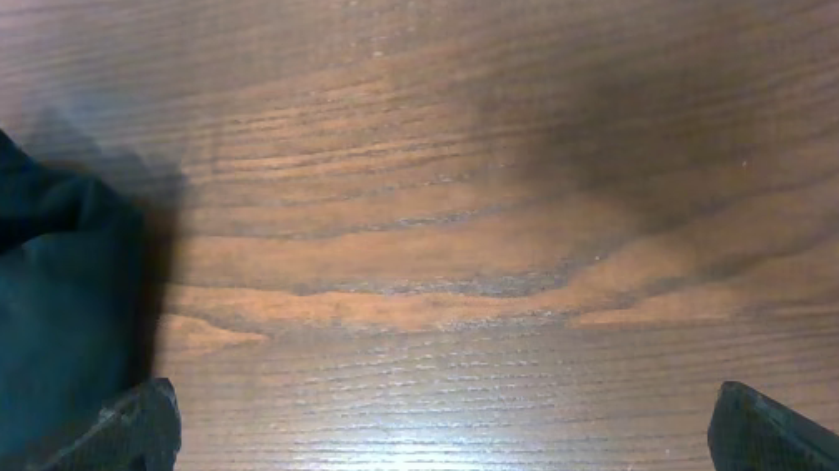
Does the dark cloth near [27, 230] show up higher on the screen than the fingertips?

yes

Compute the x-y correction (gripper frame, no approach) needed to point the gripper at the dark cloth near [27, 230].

196 mm left; 34 mm down

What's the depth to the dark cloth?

250 mm

